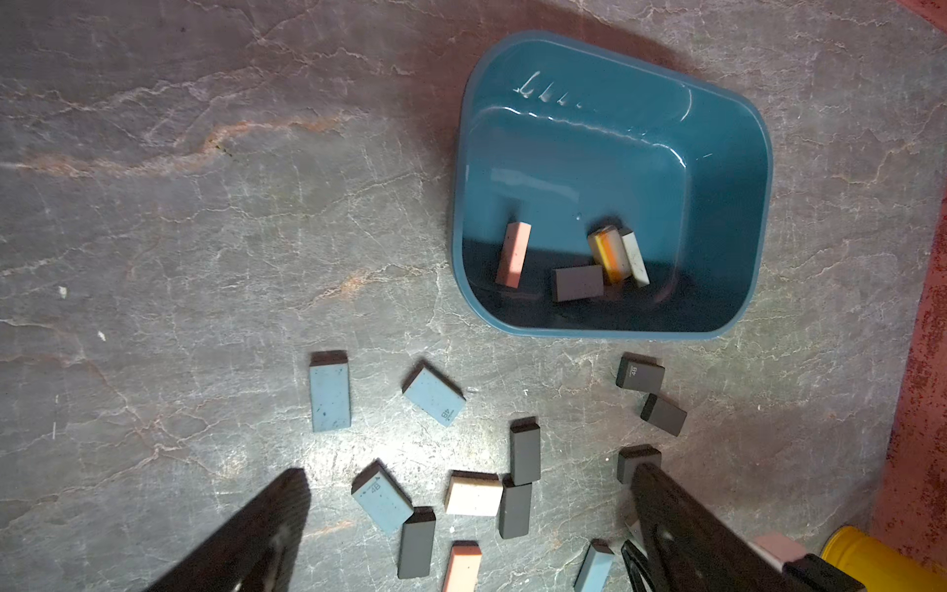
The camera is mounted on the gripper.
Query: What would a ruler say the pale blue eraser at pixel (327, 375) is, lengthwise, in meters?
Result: 0.045 m
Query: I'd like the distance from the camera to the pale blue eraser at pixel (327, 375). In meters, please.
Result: 0.226 m
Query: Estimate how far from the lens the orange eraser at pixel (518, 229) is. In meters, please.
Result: 0.237 m
